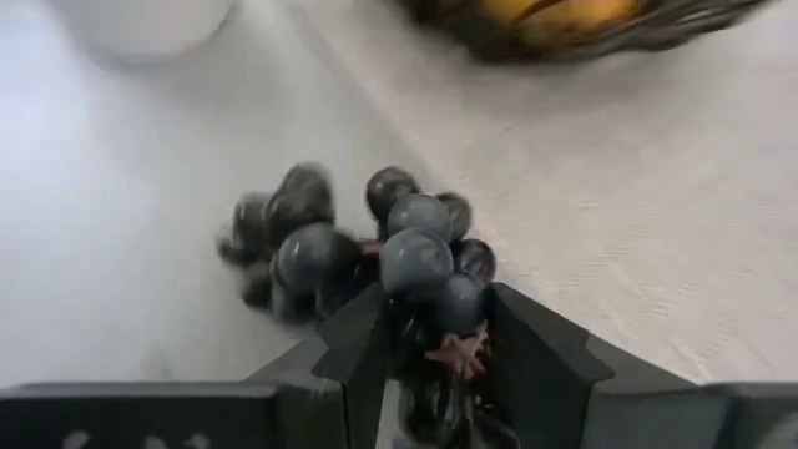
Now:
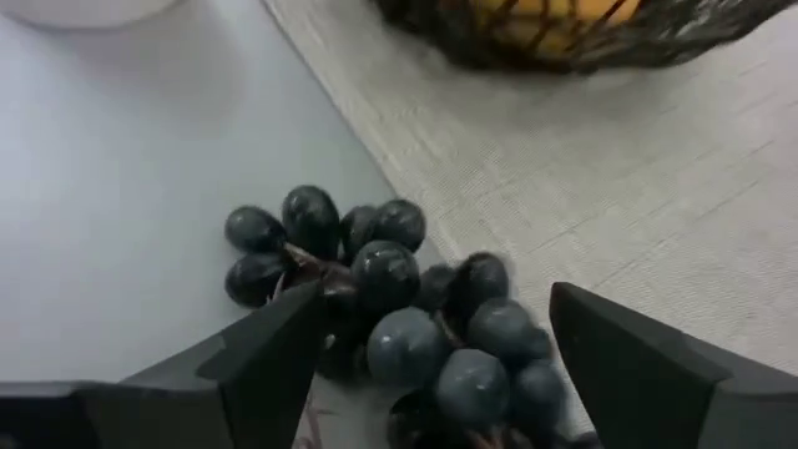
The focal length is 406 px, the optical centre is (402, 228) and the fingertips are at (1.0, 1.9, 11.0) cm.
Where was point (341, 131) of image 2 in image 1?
[383, 130]
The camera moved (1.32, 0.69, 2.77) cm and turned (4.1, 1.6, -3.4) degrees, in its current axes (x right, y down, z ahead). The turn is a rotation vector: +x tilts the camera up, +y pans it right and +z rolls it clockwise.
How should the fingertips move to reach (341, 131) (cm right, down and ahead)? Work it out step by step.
Match in image 1: (383, 130)
Lens distortion: small
Corrected for the turn = (383, 130) rotated by (-4.1, -1.6, 3.4) degrees = (377, 159)
Shift in x = 377 - 341 = 36 px
Pixels from centre = 377 - 402 = -25 px
Depth = (focal length × move right - pixels from centre × move ahead) / shift = (406 × 1.32 - (-25) × 2.77) / 36 = (535.92 - (-69.25)) / 36 = 605.17 / 36 = 16.8 cm
Right of the camera = (x - centre x) × depth / focal length = (341 - 402) × 16.8 / 406 = -2.5 cm
Down from the camera = (y - centre y) × depth / focal length = (131 - 228) × 16.8 / 406 = -4.0 cm
From the fingertips = (right, down, depth) - fingertips = (-2.5, -4.0, 16.8) - (1.0, 1.9, 11.0) = (-3.5, -5.9, 5.8) cm
Is that point where the fingertips would close? no
